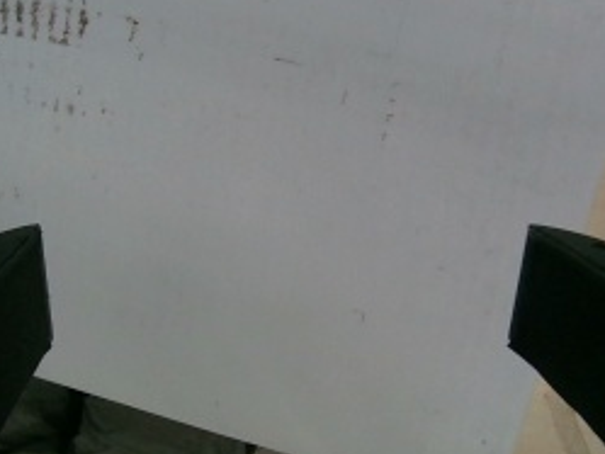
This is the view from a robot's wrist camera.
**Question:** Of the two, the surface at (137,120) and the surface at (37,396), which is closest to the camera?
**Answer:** the surface at (137,120)

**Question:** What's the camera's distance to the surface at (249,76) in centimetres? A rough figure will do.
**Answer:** around 31 cm

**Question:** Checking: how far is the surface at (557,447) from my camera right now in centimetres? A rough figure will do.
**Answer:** around 34 cm

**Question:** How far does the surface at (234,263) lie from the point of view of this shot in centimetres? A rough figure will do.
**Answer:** around 33 cm

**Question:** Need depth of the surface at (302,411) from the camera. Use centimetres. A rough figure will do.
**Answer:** around 33 cm

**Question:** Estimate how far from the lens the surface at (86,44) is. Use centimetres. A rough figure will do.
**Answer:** around 31 cm

